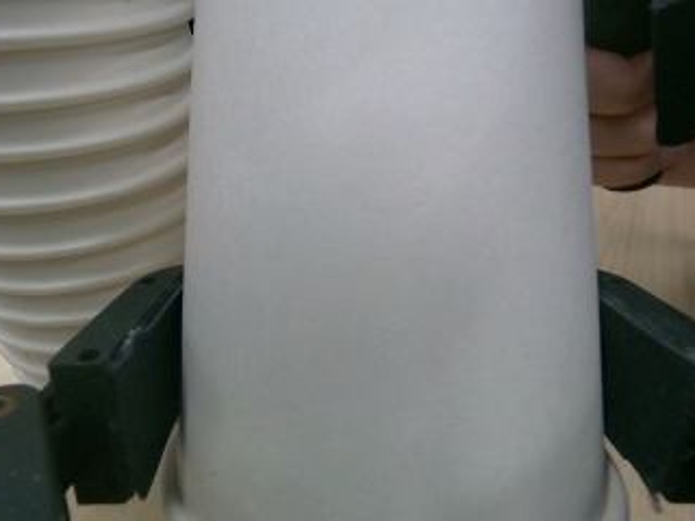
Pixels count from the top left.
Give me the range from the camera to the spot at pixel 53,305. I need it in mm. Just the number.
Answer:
131
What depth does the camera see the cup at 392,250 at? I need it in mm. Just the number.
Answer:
60
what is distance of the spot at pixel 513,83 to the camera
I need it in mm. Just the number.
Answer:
61
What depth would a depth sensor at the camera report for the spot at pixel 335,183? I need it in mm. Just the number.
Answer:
60
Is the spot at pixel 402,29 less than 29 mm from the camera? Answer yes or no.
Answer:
no
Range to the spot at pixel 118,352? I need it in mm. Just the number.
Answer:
68
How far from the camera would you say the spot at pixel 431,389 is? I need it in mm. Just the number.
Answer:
63
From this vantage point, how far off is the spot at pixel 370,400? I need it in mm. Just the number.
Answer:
63
